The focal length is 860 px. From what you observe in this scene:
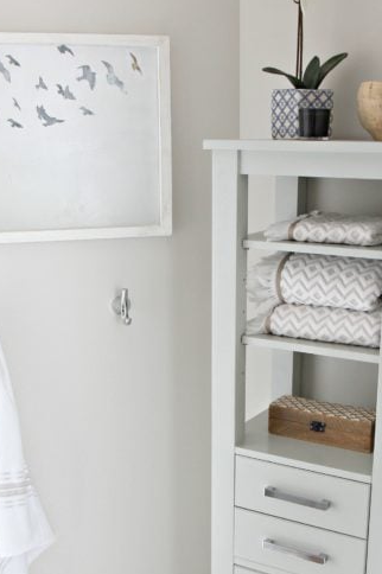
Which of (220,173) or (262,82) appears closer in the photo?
(220,173)

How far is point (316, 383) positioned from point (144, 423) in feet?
1.46

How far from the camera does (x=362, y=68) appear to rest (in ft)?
6.35

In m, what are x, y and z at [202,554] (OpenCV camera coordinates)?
(0.03, 0.72, 2.29)

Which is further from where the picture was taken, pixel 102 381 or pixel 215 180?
pixel 102 381

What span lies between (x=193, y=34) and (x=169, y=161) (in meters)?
0.30

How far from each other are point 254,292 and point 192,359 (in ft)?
0.86

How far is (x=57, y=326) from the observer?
2.05 metres

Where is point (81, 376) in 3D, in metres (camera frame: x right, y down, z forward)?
(-0.27, 0.22, 2.09)

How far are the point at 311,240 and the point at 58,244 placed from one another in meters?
0.62

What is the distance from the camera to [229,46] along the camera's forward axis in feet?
6.89

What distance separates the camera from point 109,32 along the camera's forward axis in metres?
1.98

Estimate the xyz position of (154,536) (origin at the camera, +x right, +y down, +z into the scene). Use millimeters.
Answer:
(-95, 654, 2231)

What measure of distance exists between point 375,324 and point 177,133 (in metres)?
0.71

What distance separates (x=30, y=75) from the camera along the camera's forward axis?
75.6 inches

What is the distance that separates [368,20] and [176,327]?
0.84 m

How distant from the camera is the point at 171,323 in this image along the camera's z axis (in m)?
2.15

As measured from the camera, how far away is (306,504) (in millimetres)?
1738

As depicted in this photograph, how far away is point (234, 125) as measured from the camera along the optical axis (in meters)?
2.14

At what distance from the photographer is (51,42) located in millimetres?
1916
